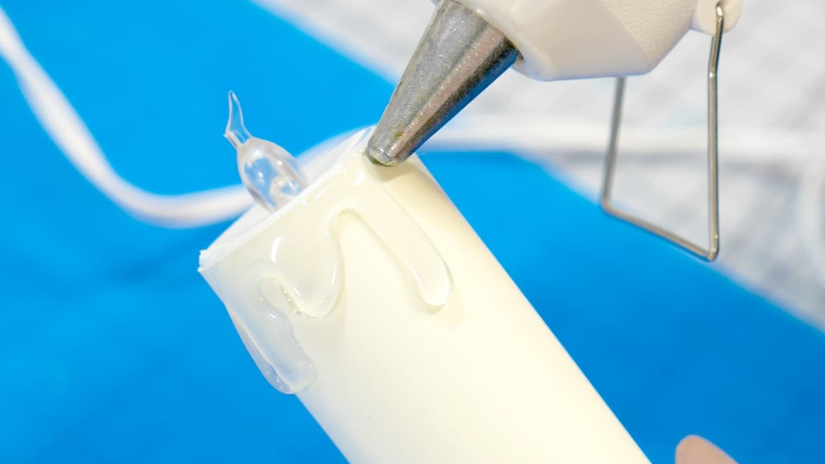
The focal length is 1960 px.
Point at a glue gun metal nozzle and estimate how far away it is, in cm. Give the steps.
Location: (439, 80)
Opposite edges: (375, 163), (486, 19)
Size in pixels = √((486 − 375)² + (163 − 19)²) = 182 px
Actual size ≈ 2.9 cm
Depth = focal length × actual size ÷ size in pixels = 1960 × 2.9 ÷ 182 = 31.2 cm
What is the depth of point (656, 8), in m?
0.321
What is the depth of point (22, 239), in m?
0.491
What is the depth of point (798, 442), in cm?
45.8
